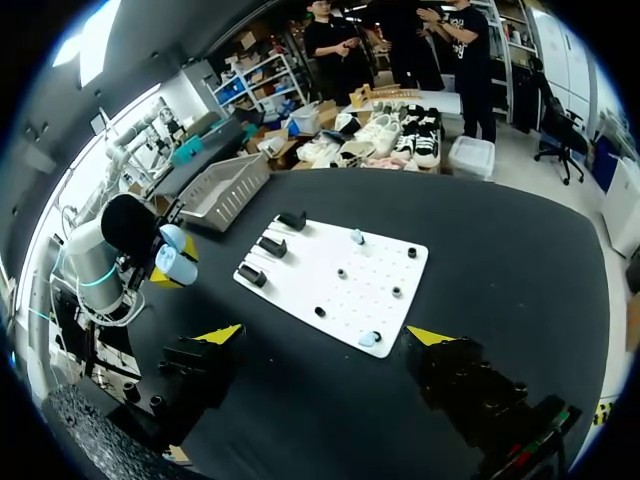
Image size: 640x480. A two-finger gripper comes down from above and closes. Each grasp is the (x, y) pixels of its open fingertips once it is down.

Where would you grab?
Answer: [[354, 335], [389, 351]]

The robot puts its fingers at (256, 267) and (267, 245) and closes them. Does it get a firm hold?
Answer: No

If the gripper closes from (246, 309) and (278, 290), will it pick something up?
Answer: No

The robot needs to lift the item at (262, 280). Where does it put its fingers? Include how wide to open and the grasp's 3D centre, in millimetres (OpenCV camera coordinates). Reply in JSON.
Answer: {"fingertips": [[249, 290], [263, 268]], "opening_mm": 43, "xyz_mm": [-112, 47, 335]}

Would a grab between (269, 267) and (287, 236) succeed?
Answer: Yes

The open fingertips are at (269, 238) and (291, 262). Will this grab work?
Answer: Yes

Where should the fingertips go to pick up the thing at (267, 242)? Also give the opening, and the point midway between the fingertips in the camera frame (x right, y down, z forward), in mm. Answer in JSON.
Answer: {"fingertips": [[267, 266], [287, 238]], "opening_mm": 61, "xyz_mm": [-80, 1, 354]}

